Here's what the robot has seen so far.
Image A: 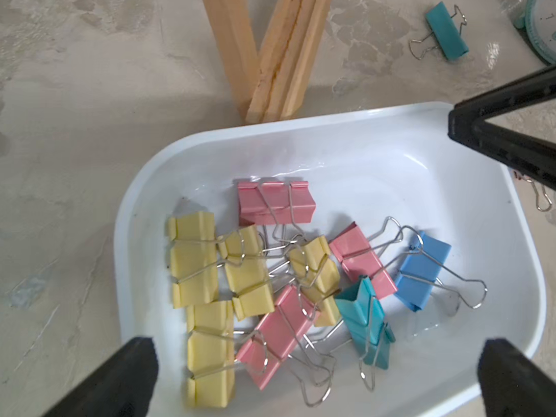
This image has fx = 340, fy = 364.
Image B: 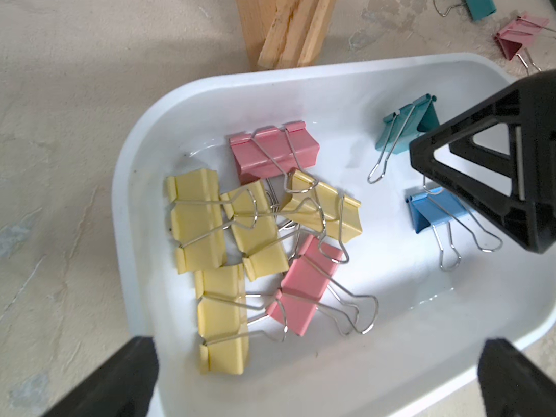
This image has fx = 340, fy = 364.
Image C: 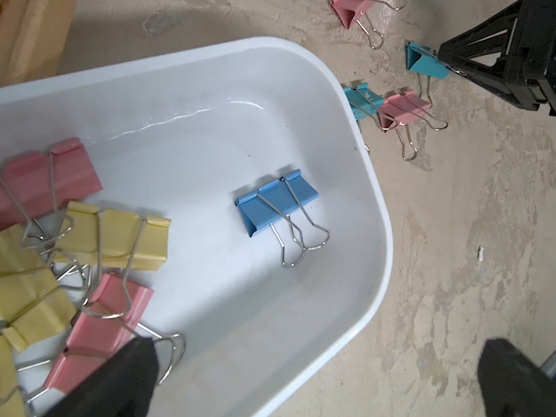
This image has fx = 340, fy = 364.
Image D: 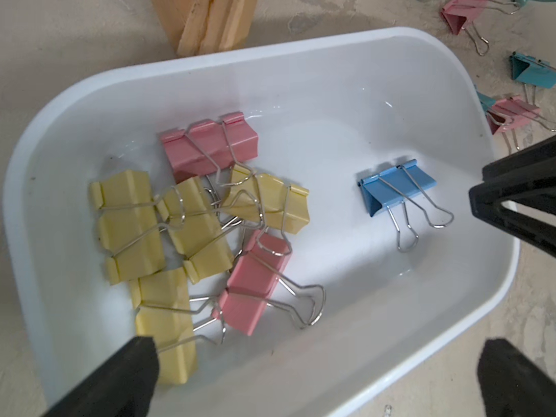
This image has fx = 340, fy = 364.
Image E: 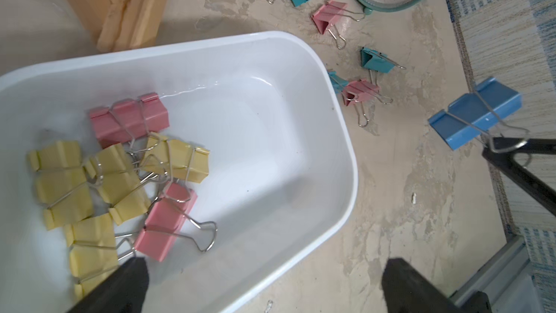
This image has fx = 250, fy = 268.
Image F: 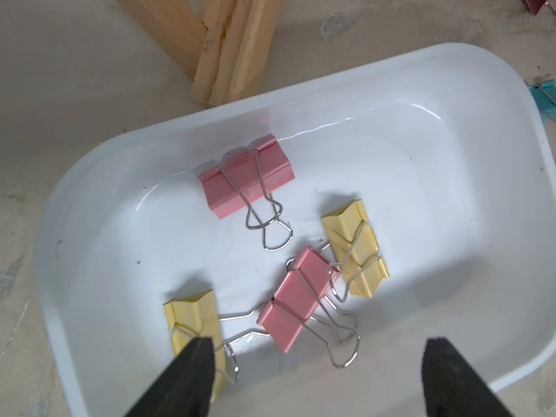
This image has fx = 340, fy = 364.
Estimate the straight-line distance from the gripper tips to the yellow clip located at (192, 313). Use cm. About 11.7 centimeters.
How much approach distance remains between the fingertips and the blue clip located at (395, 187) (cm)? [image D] Something like 14.8 centimeters.
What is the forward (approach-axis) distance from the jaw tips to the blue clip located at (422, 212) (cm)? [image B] Looks like 13.9 centimeters.
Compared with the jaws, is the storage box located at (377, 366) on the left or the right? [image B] Pretty sure it's right.
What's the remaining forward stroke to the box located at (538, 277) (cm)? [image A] Roughly 10.5 centimeters ahead of the tips.
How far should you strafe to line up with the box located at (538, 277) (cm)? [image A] That's 14.2 centimeters right.
